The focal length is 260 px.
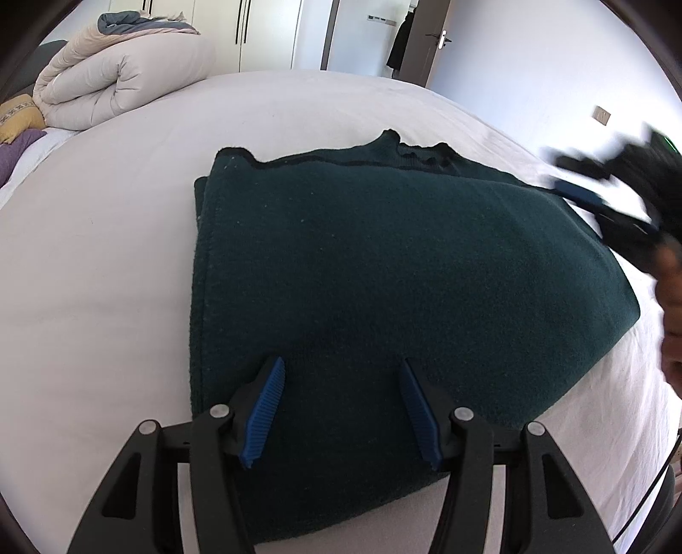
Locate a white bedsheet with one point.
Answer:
[106, 255]

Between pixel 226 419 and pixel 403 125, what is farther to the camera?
pixel 403 125

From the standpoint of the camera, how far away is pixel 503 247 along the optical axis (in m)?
0.159

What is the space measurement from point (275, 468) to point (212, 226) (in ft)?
0.414

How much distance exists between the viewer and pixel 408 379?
97mm

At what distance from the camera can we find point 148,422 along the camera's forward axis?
0.060 metres

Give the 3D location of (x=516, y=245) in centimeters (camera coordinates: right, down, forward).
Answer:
(13.4, -3.6, 16.3)

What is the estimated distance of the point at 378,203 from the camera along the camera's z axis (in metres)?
0.163

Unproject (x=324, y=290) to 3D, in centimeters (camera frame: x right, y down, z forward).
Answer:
(-0.8, -0.1, 12.3)

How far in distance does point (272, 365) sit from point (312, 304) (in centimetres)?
3.5

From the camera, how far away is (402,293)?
128mm

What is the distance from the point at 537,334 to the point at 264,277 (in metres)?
0.163

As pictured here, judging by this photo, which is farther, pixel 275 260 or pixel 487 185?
pixel 487 185

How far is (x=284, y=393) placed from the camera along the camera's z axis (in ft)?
0.319

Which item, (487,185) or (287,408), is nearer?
(287,408)

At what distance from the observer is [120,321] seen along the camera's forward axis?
0.386 feet

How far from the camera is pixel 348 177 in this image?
0.572 ft

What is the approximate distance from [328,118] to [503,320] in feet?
1.320
